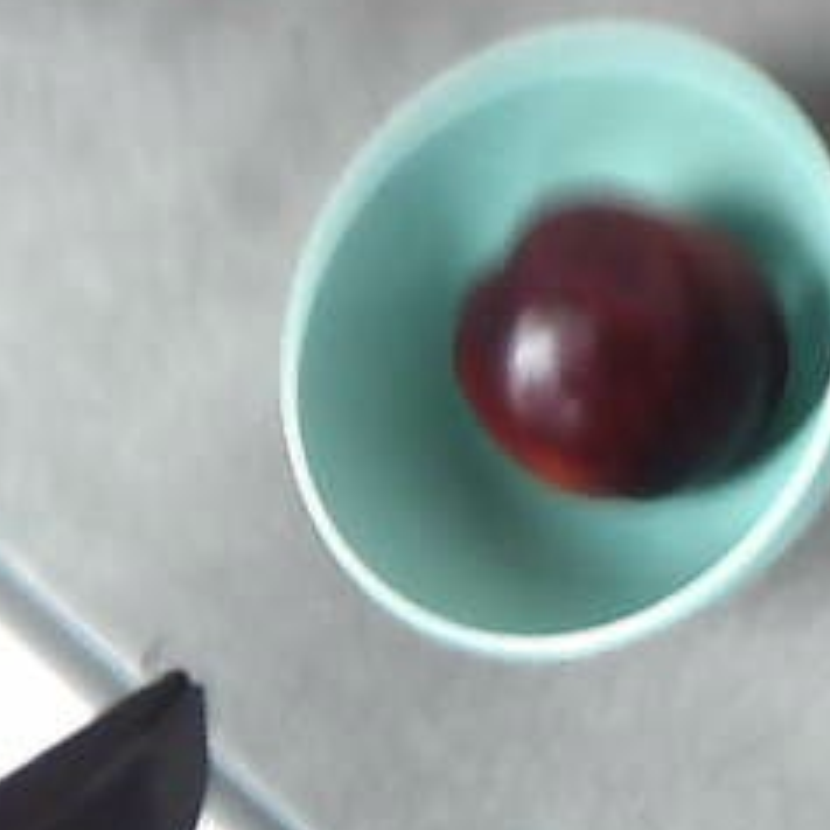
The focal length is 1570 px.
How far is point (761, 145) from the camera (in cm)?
31.5
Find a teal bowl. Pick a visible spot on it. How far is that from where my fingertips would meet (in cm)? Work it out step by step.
Where the fingertips would meet: pixel (657, 717), depth ≈ 12.3 cm
Teal bowl: pixel (513, 569), depth ≈ 31.4 cm
Ahead = object depth − fingertip depth = 31.4 − 12.3 = 19.1 cm
Right of the fingertips ≈ -2.7 cm
Down from the fingertips ≈ 1.6 cm
Total distance = √(ahead² + right² + down²) = √(19.1² + (-2.7)² + 1.6²) = 19.4 cm
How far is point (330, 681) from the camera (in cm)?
35.8
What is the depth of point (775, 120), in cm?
29.8
